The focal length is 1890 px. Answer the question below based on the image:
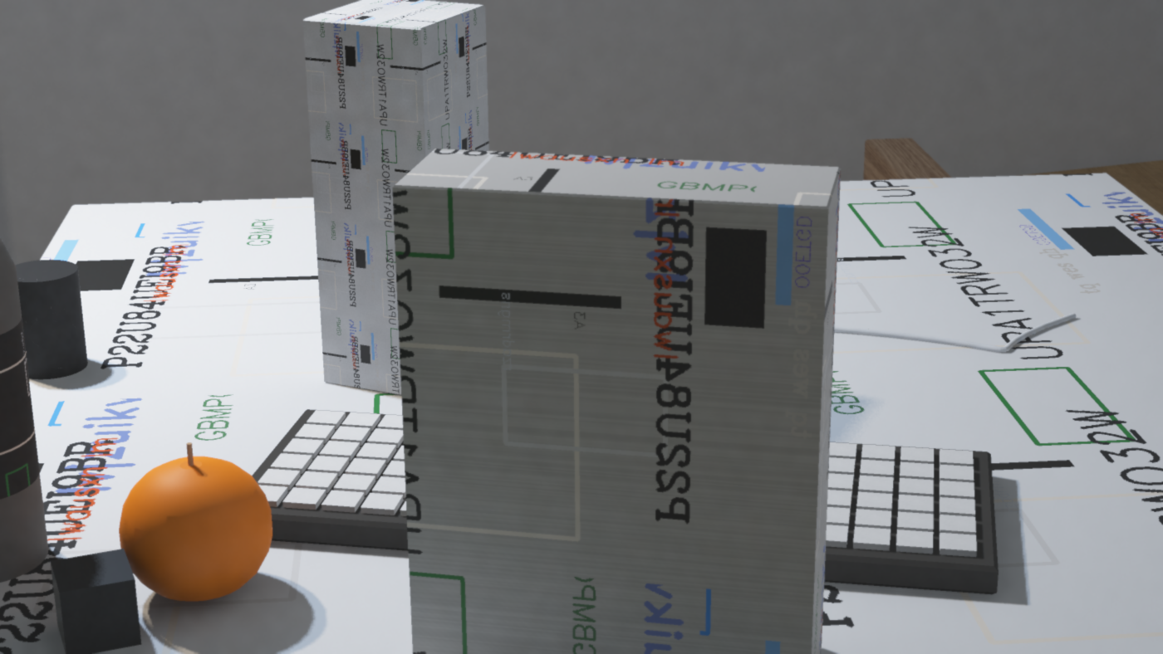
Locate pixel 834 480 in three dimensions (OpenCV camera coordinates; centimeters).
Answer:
(12.1, 7.4, 90.6)

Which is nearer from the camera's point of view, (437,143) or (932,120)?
(437,143)

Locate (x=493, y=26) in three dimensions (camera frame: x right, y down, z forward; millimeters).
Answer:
(-198, -682, 4276)

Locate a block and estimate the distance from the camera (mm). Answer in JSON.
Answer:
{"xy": [95, 602], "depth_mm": 782}

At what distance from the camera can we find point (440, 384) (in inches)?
28.43

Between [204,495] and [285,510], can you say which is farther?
[285,510]

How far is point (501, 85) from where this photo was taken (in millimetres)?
4328

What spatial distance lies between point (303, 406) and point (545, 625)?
335 millimetres

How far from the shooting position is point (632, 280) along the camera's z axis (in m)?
0.692

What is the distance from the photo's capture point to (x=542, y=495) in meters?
0.729

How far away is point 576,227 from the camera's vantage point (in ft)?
2.261

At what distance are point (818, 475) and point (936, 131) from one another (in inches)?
163.64

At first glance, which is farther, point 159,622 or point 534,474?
point 159,622

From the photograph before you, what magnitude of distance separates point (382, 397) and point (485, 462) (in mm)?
333

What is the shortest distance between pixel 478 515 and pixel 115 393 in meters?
0.396

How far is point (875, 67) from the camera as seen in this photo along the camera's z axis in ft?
15.192

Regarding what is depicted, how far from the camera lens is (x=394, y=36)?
985 mm

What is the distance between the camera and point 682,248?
0.684m

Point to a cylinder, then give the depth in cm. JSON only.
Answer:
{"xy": [51, 318], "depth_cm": 107.4}
